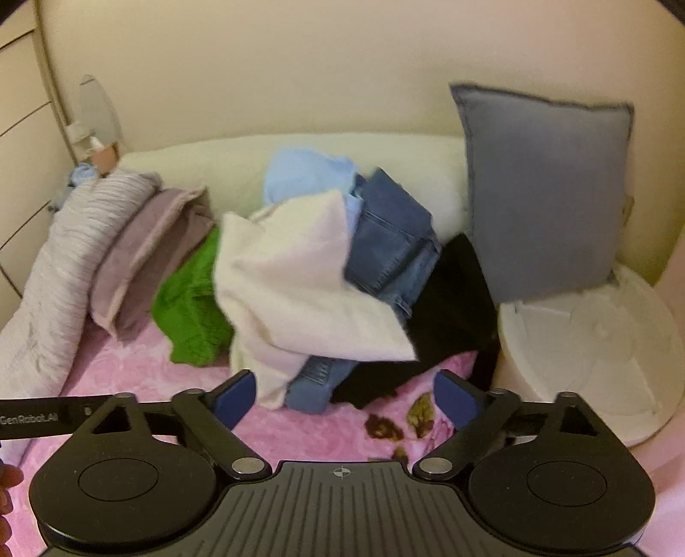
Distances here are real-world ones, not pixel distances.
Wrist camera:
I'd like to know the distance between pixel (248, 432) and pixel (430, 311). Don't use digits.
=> Thirty-nine centimetres.
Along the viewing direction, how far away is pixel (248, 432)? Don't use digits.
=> Fifty-one centimetres.
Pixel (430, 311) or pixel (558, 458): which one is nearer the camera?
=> Pixel (558, 458).
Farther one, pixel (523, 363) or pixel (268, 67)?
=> Pixel (268, 67).
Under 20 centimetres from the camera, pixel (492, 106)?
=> No.
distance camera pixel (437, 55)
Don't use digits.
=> Fifty-six centimetres.
